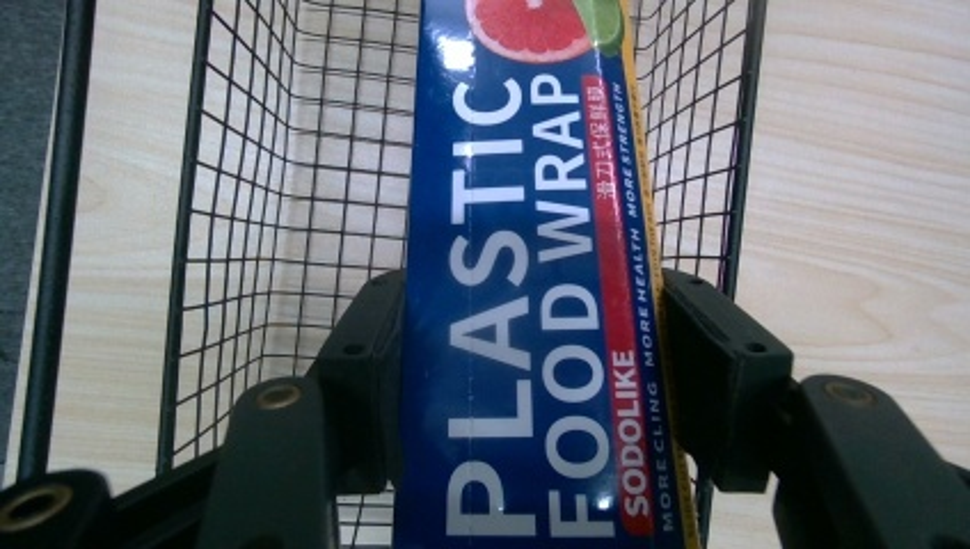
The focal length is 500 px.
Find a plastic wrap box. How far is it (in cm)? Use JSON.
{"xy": [531, 284], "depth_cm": 8.1}
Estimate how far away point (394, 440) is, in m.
0.07
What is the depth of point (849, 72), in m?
0.23
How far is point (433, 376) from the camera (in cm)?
7.8
